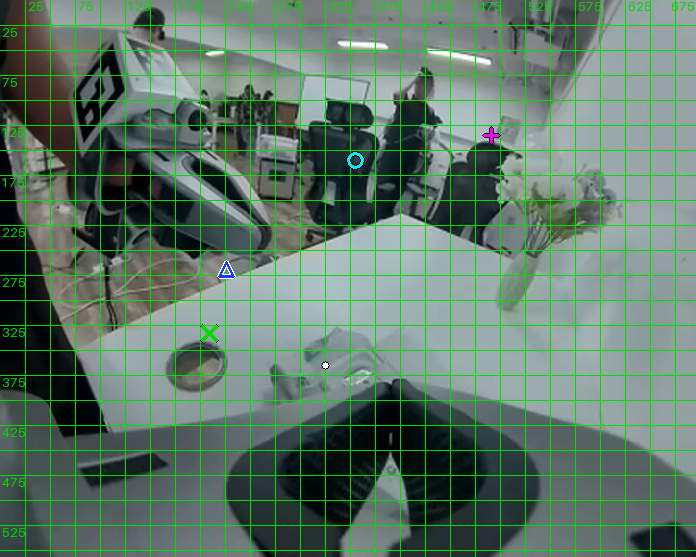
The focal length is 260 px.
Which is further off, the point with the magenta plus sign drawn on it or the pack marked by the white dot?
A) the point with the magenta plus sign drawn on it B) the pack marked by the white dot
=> A) the point with the magenta plus sign drawn on it
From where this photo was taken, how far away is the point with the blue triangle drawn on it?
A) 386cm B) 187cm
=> B) 187cm
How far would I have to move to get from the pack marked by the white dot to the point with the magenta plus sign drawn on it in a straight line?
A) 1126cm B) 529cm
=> B) 529cm
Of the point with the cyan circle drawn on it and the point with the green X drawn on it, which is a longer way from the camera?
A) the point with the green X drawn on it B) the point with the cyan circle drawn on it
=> B) the point with the cyan circle drawn on it
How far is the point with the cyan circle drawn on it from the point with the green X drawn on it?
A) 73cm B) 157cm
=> B) 157cm
